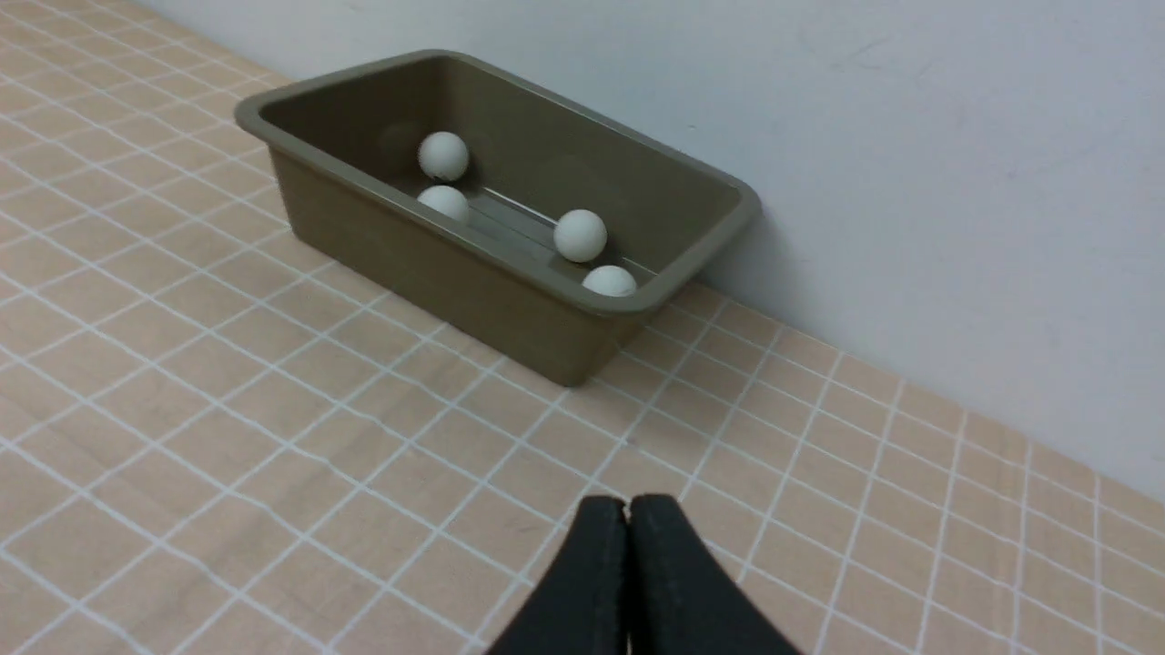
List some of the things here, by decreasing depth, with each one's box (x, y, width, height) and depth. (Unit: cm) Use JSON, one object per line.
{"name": "white ball", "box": [418, 132, 52, 50], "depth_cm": 66.1}
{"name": "white ball", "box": [418, 186, 52, 36], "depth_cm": 62.2}
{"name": "white ball", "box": [553, 209, 54, 54], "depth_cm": 61.8}
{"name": "brown plastic bin", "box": [236, 51, 524, 335], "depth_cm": 60.5}
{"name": "white ball", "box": [582, 266, 55, 31], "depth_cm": 56.0}

